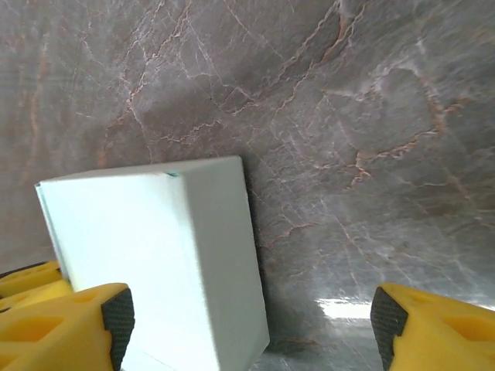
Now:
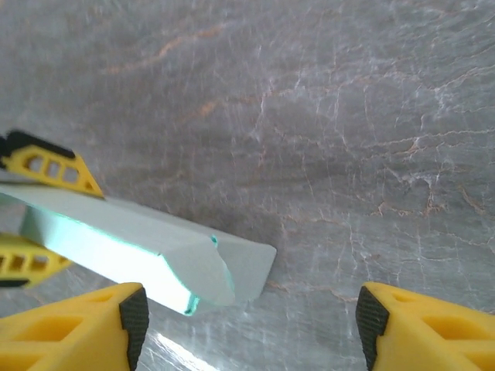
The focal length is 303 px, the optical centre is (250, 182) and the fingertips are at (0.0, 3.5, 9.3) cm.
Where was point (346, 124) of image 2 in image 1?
[230, 64]
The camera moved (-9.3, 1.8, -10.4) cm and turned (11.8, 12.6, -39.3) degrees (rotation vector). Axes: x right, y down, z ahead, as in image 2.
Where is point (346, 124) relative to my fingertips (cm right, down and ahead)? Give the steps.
In image 1: (230, 64)
Lens distortion: small
With the camera's turn undone = (230, 64) rotated by (-11.8, -12.6, 39.3) degrees = (226, 118)
Parallax in x = 226 − 346 = -120 px
Pixels from centre = 226 − 250 = -24 px
Depth = (focal length × move right − pixels from centre × move ahead) ÷ parallax = (303 × (-9.3) − (-24) × (-10.4)) ÷ (-120) = (-2817.9 − 249.6) ÷ (-120) = -3067.5 ÷ (-120) = 25.6 cm
Right of the camera = (x − centre x) × depth ÷ focal length = (346 − 250) × 25.6 ÷ 303 = 8.1 cm
Down from the camera = (y − centre y) × depth ÷ focal length = (124 − 182) × 25.6 ÷ 303 = -4.9 cm
From the fingertips = (right, down, depth) − fingertips = (8.1, -4.9, 25.6) − (0.0, 3.5, 9.3) = (8.1, -8.4, 16.3) cm
Would the fingertips close on that exact spot? no
